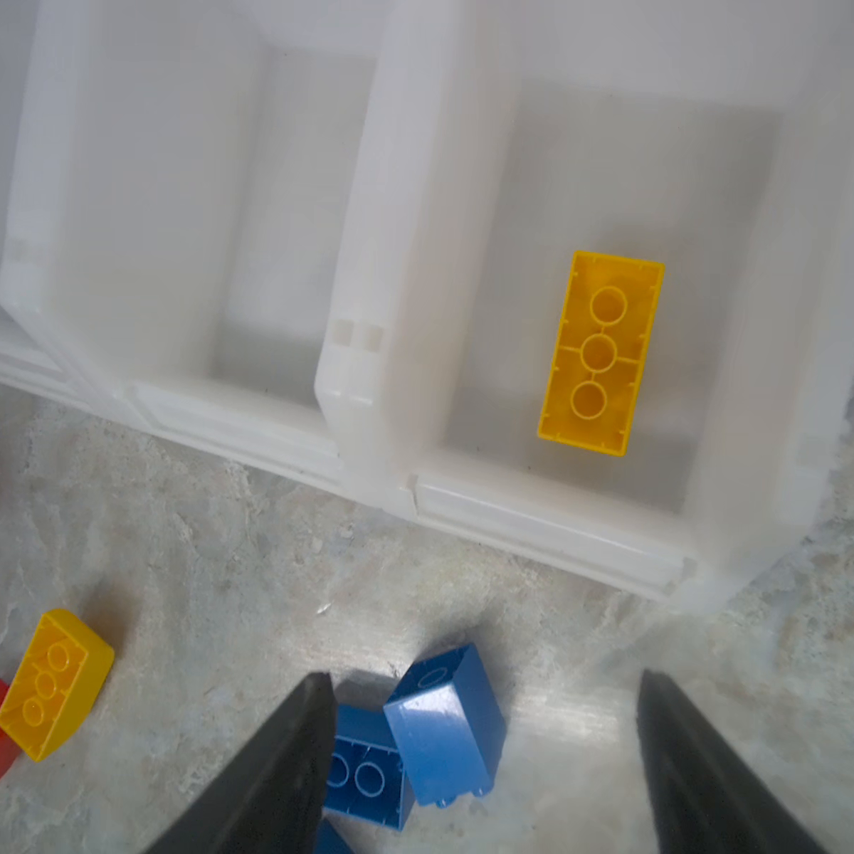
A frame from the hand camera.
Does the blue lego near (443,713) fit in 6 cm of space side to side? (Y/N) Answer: Y
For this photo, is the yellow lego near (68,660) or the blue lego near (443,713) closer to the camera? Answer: The blue lego
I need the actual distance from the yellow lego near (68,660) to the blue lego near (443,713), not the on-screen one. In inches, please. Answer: 7.6 in
